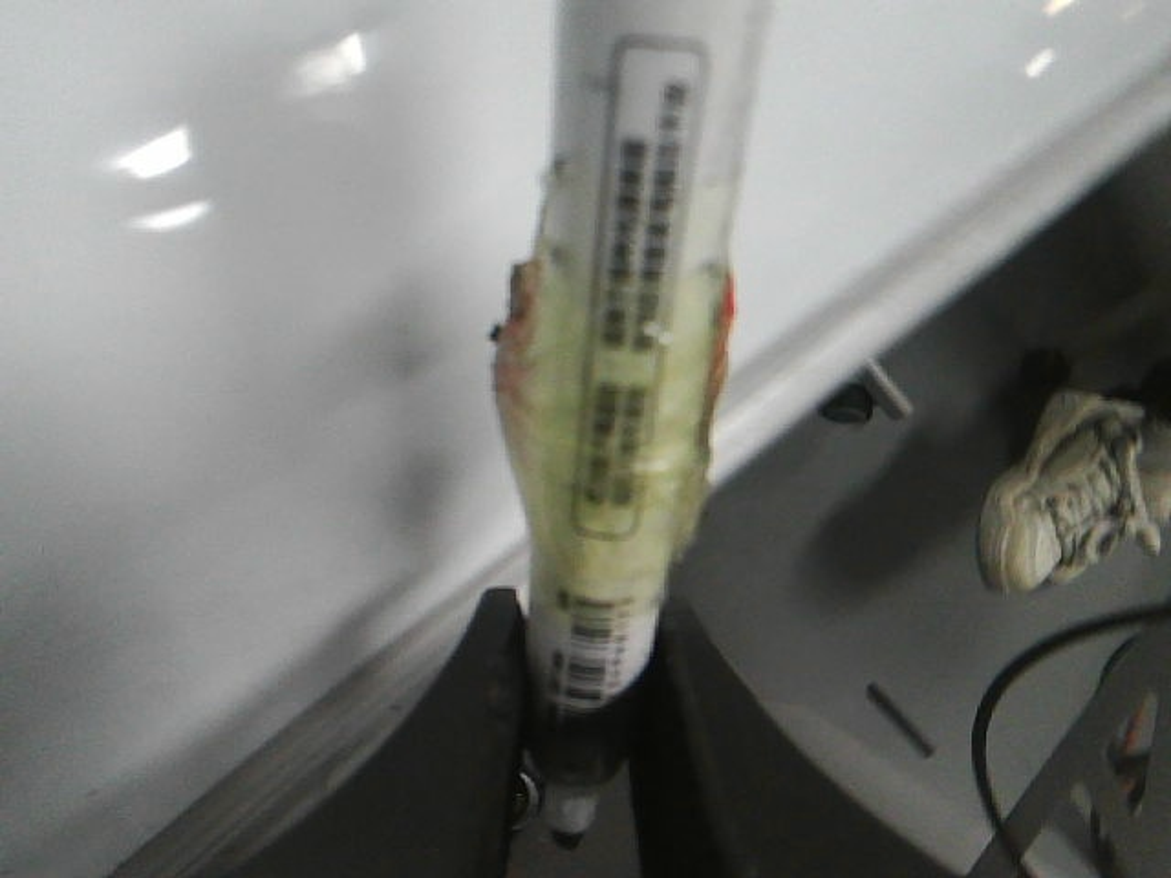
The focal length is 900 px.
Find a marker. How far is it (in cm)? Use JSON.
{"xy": [637, 348], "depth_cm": 7.0}
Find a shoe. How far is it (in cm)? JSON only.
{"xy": [1080, 485], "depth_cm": 89.4}
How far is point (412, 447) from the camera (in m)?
0.138
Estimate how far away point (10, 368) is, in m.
0.106
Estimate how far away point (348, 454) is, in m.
0.132
